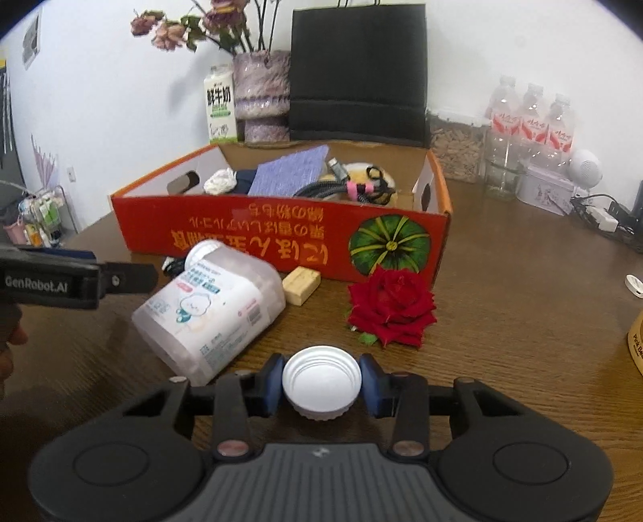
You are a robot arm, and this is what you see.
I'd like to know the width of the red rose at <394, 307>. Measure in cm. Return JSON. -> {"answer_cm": 5.4}
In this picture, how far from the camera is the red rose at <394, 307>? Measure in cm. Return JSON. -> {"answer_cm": 18.0}
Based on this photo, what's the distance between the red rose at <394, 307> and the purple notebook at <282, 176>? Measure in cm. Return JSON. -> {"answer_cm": 21.0}
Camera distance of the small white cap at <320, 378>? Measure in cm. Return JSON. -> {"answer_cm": 12.9}
